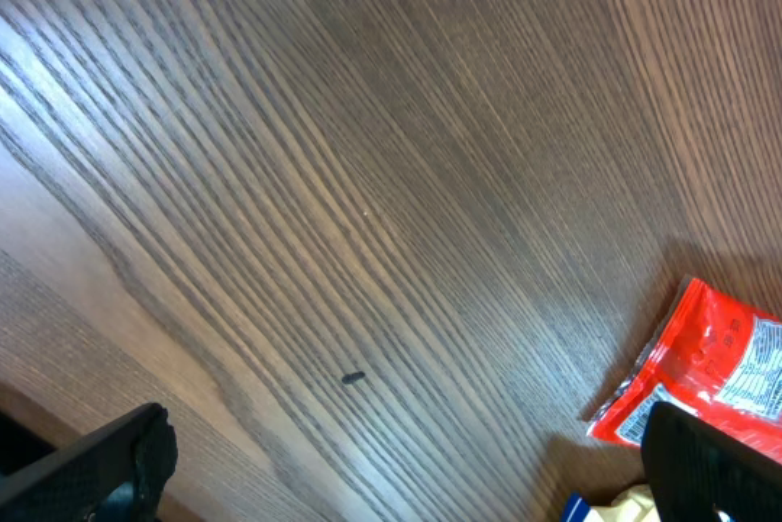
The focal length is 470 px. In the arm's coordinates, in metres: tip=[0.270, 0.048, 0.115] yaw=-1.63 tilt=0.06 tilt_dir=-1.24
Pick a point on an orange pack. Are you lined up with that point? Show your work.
Orange pack: at (729, 363)
Spot straight below the gripper: (393, 217)
Gap right in the picture ≈ 0.171 m
Gap up in the picture ≈ -0.076 m
Picture right, in the arm's axes = (cos(yaw), sin(yaw)) = (cos(-1.63), sin(-1.63)) = (-0.059, -0.998)
Picture up, in the arm's axes = (-sin(yaw), cos(yaw)) = (0.998, -0.059)
Move = gap right × picture right + gap up × picture up = 0.171 × (-0.059, -0.998) + (-0.076) × (0.998, -0.059) = (-0.086, -0.166) m
Goal = tip + move = (0.270, 0.048) + (-0.086, -0.166) = (0.184, -0.118) m
Length of the move = √((-0.086)² + (-0.166)²) = 0.187 m
Lined up (within 0.02 m)? 0.187 ≥ 0.02, so no
